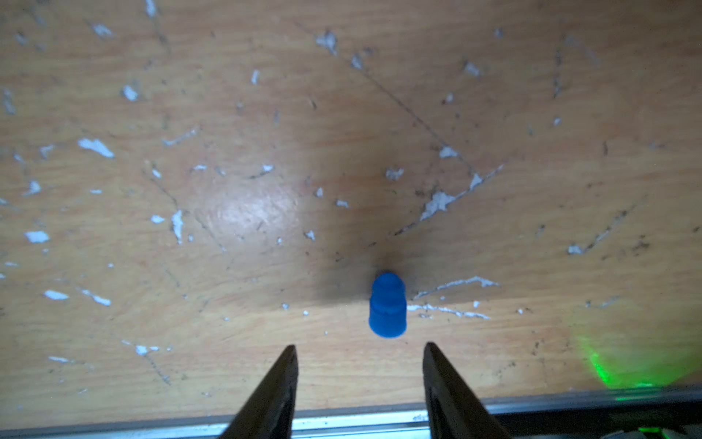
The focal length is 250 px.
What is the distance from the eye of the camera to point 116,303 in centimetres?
11.0

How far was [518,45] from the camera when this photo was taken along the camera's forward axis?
6.9 centimetres

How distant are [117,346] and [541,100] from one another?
0.672ft

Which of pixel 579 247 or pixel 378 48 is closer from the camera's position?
pixel 378 48

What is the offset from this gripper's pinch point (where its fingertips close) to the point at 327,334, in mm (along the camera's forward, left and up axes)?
(21, 14, -1)

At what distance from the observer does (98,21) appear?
0.218ft

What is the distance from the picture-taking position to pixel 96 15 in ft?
0.216

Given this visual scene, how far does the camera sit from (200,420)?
0.150m

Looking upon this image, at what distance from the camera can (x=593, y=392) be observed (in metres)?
0.139

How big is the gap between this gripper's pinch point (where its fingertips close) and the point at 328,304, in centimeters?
2.4

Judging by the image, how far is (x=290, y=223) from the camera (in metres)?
0.092

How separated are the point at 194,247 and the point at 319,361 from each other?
0.257 ft

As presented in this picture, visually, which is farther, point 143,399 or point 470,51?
point 143,399

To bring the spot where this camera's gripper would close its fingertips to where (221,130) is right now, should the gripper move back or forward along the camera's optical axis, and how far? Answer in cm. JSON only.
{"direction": "back", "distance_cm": 1.7}

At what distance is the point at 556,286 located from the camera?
0.345 feet

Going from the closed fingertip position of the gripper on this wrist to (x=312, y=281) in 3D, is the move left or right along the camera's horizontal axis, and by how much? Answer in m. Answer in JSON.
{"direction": "left", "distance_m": 0.018}

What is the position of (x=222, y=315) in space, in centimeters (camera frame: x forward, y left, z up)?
(11.3, 6.1, -4.2)

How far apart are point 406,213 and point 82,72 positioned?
107 millimetres

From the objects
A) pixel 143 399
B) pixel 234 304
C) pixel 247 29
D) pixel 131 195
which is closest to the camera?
pixel 247 29

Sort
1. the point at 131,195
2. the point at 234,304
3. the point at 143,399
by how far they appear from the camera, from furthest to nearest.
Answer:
the point at 143,399
the point at 234,304
the point at 131,195

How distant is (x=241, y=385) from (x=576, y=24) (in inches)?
7.63

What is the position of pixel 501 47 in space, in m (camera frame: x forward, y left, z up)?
(0.069, -0.041, 0.044)

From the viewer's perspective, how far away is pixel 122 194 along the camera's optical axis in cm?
8.8

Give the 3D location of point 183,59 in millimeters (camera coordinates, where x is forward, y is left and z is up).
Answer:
(70, 49, 42)

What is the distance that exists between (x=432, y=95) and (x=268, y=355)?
130 mm

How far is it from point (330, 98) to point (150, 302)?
11.5cm

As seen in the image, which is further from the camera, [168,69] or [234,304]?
[234,304]
